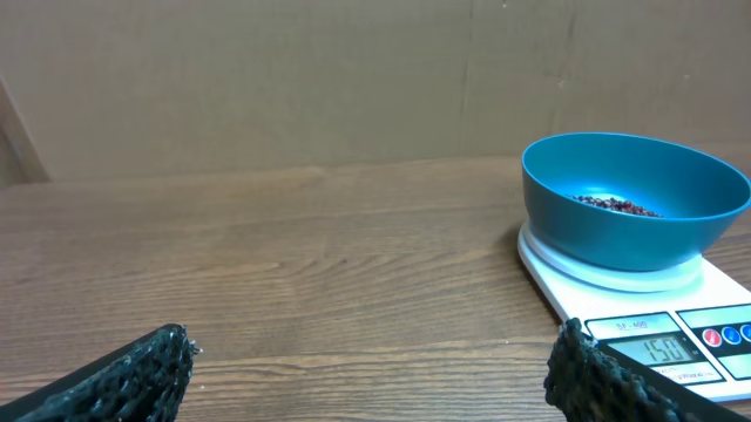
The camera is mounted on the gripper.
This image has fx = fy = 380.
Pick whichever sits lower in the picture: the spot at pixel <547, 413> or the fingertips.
The spot at pixel <547, 413>

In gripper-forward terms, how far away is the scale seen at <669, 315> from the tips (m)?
0.153 metres

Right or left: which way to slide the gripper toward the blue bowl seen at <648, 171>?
Right

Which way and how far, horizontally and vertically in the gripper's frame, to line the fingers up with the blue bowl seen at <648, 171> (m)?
0.269 metres to the right / 0.057 metres down

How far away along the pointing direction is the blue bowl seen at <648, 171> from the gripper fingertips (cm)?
28.6 centimetres

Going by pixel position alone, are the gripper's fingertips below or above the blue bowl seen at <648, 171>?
Below

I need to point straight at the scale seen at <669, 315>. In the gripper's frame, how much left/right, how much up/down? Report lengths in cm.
22.3 centimetres to the right / 12.5 centimetres down

